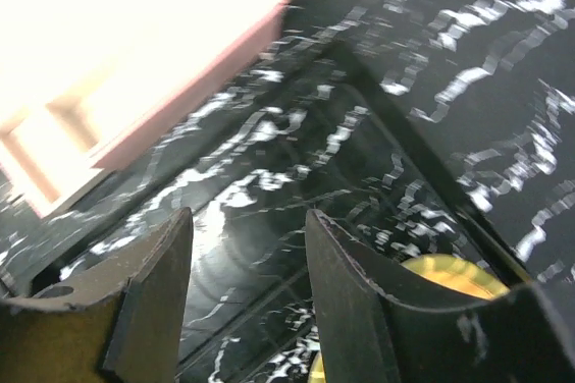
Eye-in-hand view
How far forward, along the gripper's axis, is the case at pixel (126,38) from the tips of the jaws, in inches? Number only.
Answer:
6.3
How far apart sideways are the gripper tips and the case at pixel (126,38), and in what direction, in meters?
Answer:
0.084 left
